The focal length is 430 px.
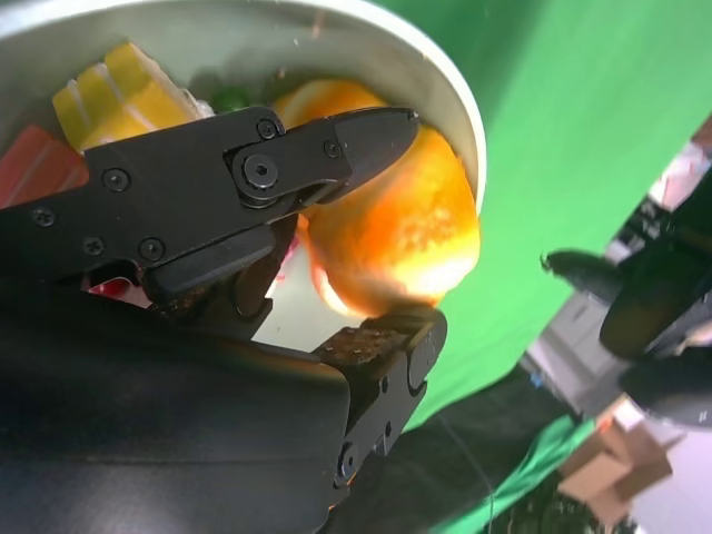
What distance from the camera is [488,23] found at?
21.7cm

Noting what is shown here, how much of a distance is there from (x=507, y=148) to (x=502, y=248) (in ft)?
0.381

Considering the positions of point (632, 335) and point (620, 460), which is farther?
point (620, 460)

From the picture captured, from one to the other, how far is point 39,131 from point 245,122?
102mm

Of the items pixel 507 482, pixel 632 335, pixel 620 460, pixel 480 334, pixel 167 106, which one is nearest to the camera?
pixel 167 106

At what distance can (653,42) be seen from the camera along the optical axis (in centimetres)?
29.7

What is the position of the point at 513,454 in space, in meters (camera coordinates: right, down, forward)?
(0.345, 0.428, 0.976)

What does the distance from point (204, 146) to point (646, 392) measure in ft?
0.570

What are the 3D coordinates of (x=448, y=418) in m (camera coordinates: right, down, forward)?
(0.205, 0.357, 1.009)

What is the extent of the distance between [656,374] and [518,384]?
101.9 cm

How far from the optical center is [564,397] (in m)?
1.118

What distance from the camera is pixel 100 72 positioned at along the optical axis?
0.130m

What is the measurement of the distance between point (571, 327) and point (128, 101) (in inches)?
80.05

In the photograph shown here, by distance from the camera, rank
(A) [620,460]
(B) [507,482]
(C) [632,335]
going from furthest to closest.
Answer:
(A) [620,460] → (B) [507,482] → (C) [632,335]

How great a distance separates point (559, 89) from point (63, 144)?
27.7cm

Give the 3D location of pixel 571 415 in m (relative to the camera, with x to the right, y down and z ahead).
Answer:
(0.525, 0.374, 1.074)

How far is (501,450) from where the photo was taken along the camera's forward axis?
0.979 metres

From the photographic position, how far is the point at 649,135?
38.4 centimetres

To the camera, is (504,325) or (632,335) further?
(504,325)

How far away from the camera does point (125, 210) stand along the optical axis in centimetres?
6.8

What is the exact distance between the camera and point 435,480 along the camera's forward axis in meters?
0.913

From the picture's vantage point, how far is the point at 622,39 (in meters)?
0.279
